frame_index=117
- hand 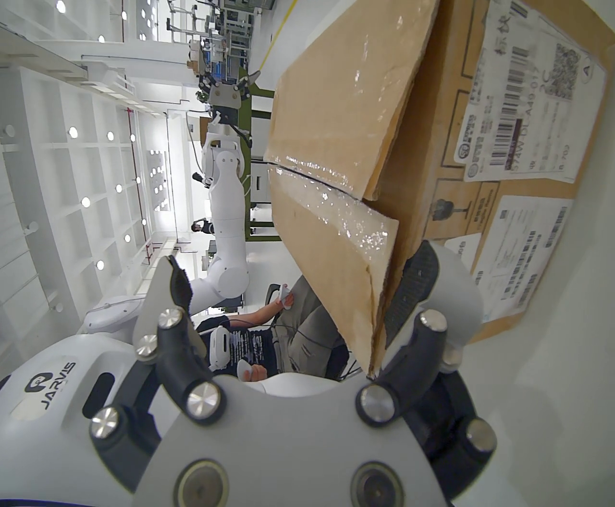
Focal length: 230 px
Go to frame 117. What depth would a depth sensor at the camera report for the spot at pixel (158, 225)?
Approx. 6.71m.

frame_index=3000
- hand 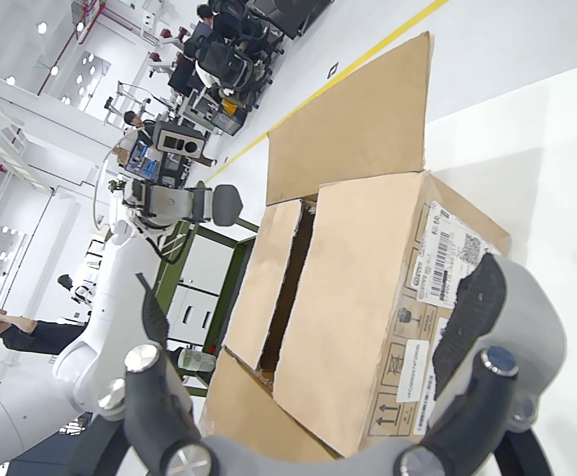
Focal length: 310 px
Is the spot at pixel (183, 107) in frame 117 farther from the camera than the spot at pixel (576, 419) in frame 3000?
Yep.

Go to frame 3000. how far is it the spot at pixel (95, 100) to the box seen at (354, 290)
Approx. 7.61m.

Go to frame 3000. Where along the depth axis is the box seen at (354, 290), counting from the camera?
Approx. 0.26m.

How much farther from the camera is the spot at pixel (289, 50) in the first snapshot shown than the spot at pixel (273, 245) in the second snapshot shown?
2.03m.

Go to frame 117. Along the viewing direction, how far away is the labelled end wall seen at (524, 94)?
Approx. 0.10m.

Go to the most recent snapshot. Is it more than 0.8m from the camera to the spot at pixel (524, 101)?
Nope.

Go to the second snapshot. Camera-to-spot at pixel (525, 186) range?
Approx. 0.31m.

